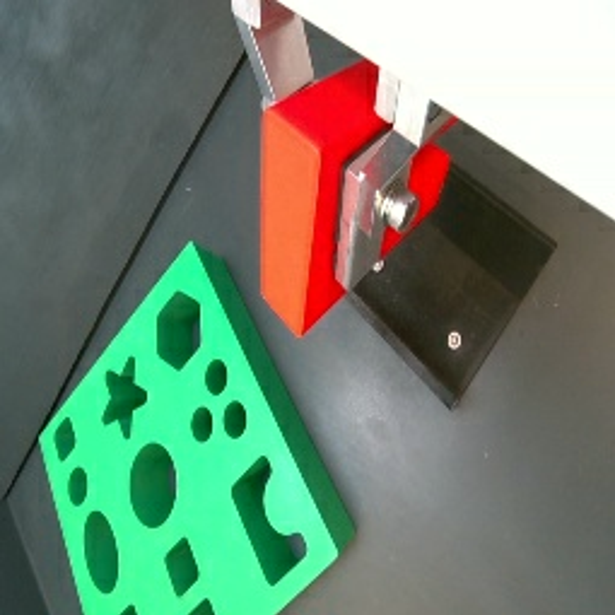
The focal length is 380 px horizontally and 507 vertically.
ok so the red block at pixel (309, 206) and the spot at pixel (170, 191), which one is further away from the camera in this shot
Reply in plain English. Looks like the spot at pixel (170, 191).
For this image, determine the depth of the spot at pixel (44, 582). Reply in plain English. The camera is 41.5 centimetres from the spot at pixel (44, 582).
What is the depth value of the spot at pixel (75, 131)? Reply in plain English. The depth is 37.3 centimetres.
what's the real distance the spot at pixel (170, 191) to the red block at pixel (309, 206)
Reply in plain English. It's about 34.7 centimetres.
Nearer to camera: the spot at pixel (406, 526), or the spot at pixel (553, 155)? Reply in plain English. The nearer one is the spot at pixel (553, 155).
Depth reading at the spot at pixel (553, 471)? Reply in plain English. About 25.8 centimetres from the camera.
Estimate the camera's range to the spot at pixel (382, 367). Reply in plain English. It's 31.0 centimetres away.
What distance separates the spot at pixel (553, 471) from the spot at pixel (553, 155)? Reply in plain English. They're about 25.1 centimetres apart.
